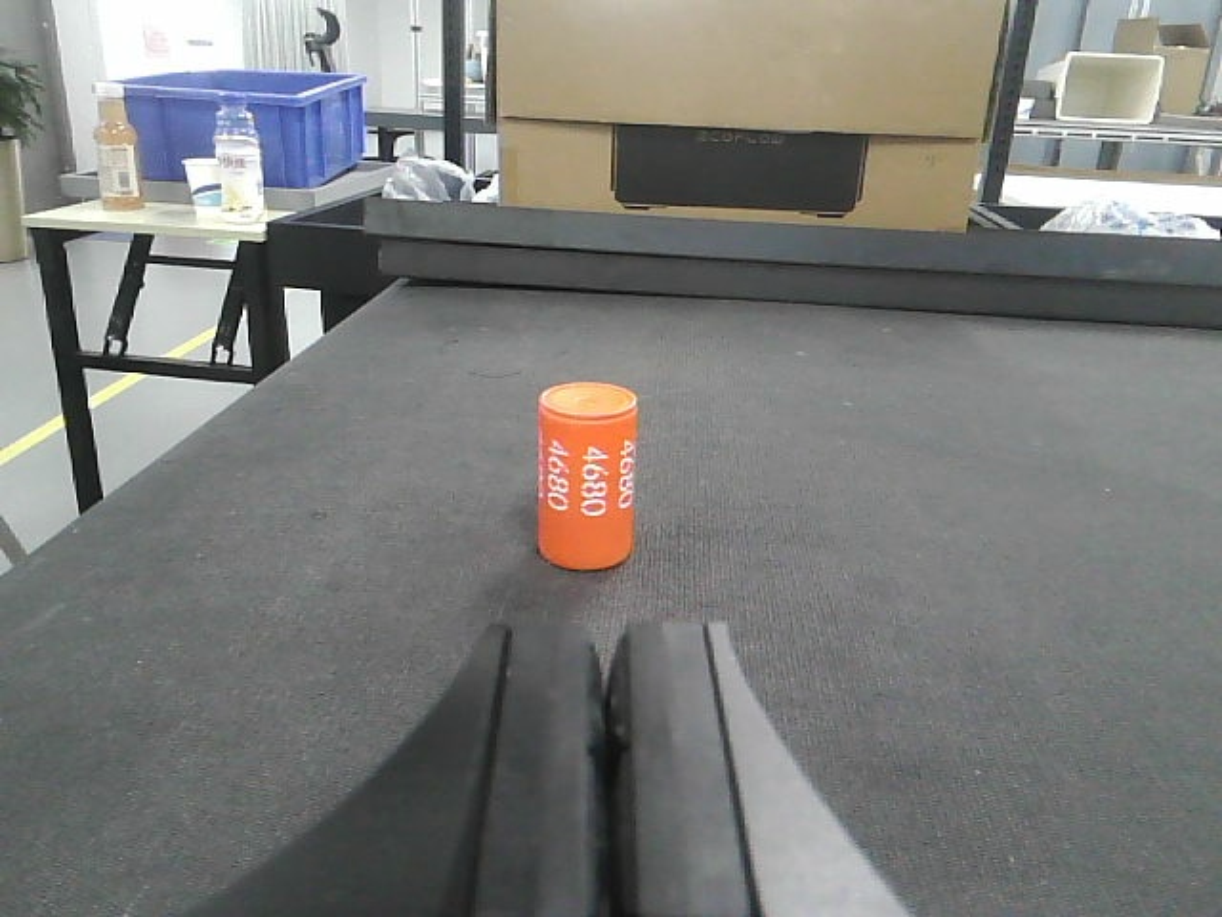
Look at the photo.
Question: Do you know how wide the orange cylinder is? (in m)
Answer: Probably around 0.04 m.

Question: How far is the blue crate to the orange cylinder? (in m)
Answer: They're about 1.30 m apart.

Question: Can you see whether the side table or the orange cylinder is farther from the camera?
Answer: It would be the side table.

